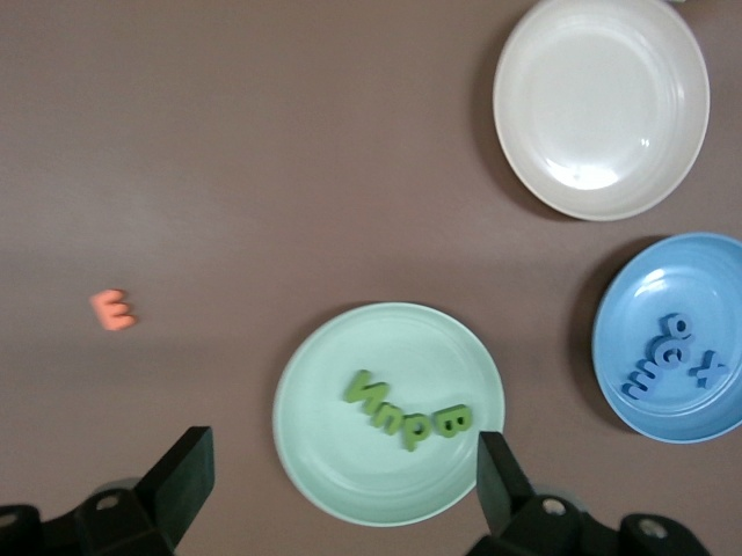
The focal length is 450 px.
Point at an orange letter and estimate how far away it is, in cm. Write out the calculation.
Pixel: (111, 311)
Opposite edges: (104, 291), (122, 329)
Size in the image = sqrt((122 - 104)**2 + (329 - 291)**2) = 42 px
Real size ~ 3.5 cm
Depth = focal length * real size / size in the image = 450 * 3.5 / 42 = 37.5 cm
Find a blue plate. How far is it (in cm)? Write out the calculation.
Pixel: (615, 349)
Opposite edges: (666, 239), (666, 441)
Size in the image = 441 - 239 = 202 px
Real size ~ 19.0 cm
Depth = focal length * real size / size in the image = 450 * 19.0 / 202 = 42.3 cm
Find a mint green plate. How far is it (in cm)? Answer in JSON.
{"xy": [311, 395], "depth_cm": 39.2}
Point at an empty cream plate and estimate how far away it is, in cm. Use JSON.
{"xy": [602, 104], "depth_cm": 40.5}
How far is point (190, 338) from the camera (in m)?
0.385
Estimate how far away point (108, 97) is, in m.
0.363
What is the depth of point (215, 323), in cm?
38.7
